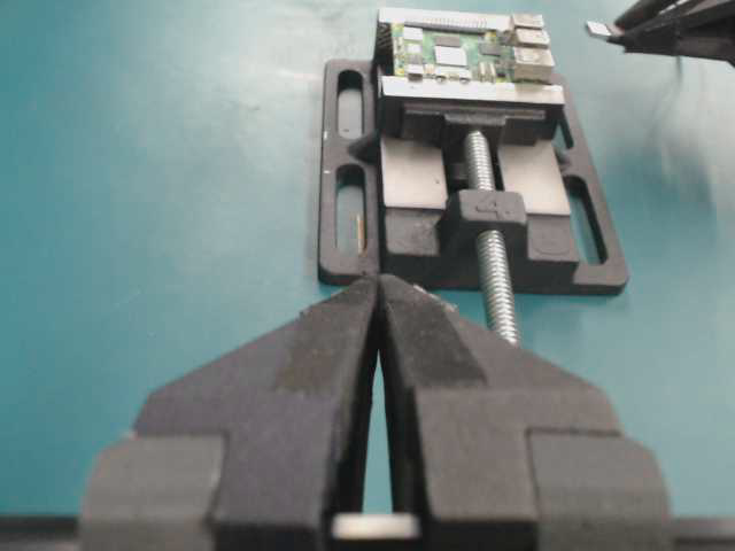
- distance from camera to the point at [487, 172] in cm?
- 38.3 centimetres
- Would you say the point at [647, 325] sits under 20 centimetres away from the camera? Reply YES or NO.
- NO
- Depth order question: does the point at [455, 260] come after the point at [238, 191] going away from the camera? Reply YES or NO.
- NO
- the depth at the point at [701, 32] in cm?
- 41.6 centimetres
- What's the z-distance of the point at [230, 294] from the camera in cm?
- 37.2 centimetres
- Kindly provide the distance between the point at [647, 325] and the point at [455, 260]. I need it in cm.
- 11.1 centimetres
